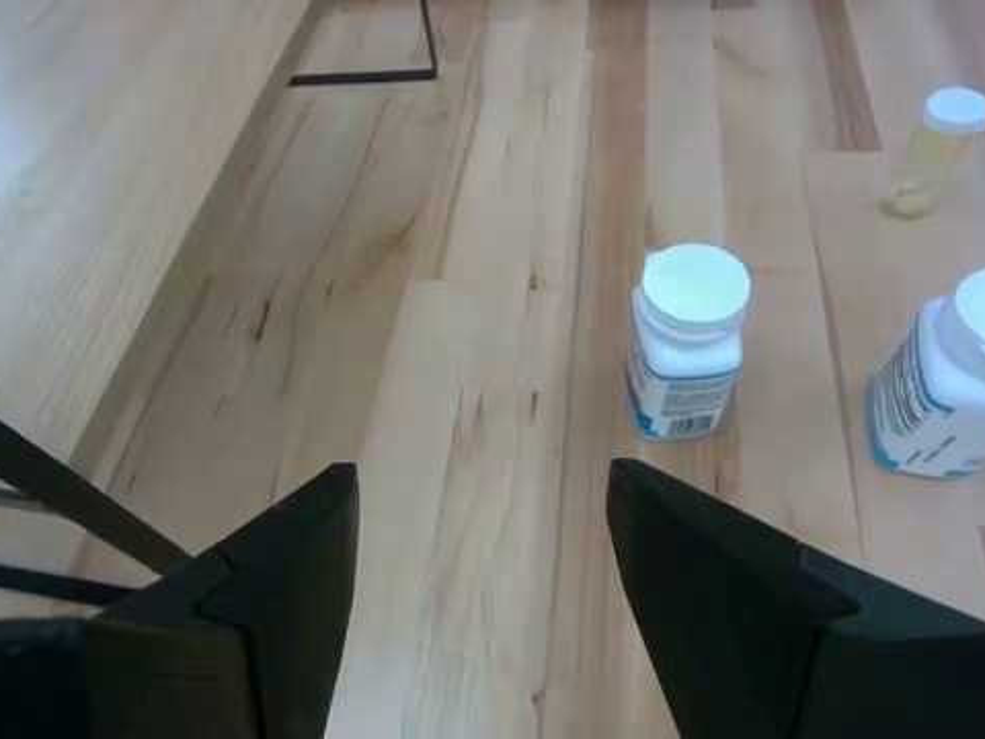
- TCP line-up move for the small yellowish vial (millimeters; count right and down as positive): (237, -68)
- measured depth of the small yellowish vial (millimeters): 303
